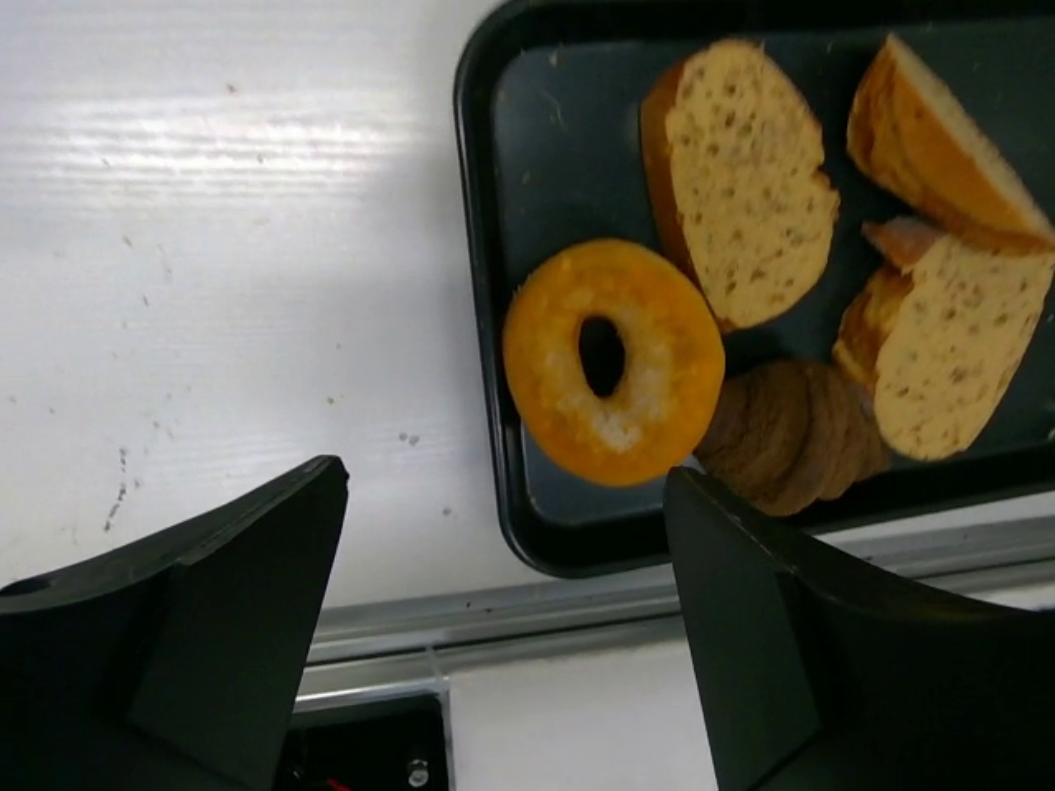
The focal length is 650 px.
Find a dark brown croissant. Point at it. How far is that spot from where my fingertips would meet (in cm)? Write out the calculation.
Where the fingertips would meet: at (501, 474), depth ~ 14.9 cm
Dark brown croissant: at (788, 437), depth ~ 27.1 cm
Forward = object depth - fingertip depth = 27.1 - 14.9 = 12.2 cm
Right of the fingertips ~ 11.6 cm
Down from the fingertips ~ -0.2 cm
Total distance = sqrt(forward**2 + right**2 + down**2) = sqrt(12.2**2 + 11.6**2 + (-0.2)**2) = 16.8 cm
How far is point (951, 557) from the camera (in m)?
0.372
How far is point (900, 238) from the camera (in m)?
0.285
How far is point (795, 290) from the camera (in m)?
0.275
